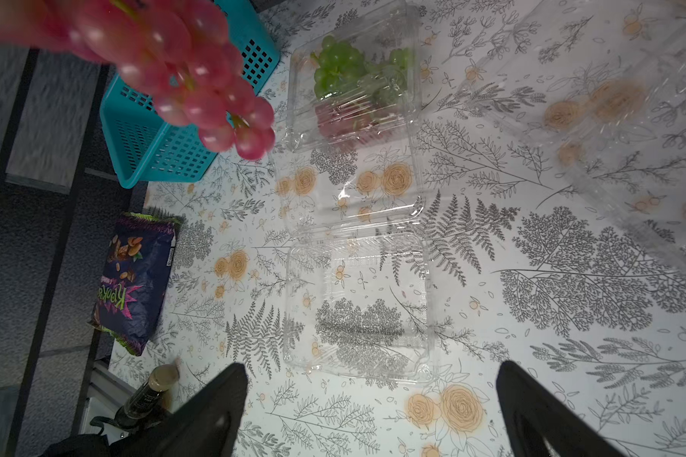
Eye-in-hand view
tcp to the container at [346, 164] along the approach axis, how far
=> 11.6 inches
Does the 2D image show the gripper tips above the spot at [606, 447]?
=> yes
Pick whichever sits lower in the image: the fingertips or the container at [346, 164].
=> the fingertips
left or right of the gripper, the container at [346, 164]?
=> left
